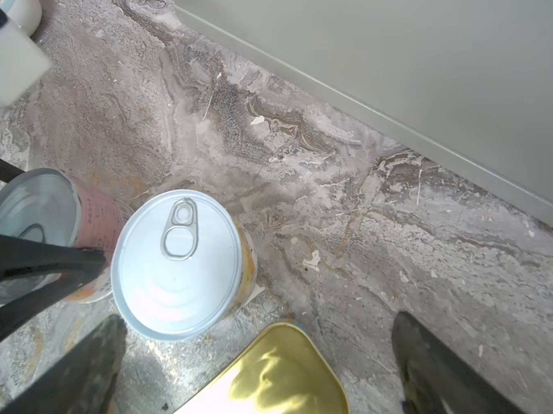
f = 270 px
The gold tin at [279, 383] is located 65 mm from the end effector's fingertips.
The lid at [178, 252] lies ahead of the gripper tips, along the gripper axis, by 57 mm.
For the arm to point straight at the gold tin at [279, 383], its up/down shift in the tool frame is 62 mm down.
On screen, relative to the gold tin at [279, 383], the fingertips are higher.
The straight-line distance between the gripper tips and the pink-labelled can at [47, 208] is 146 mm.
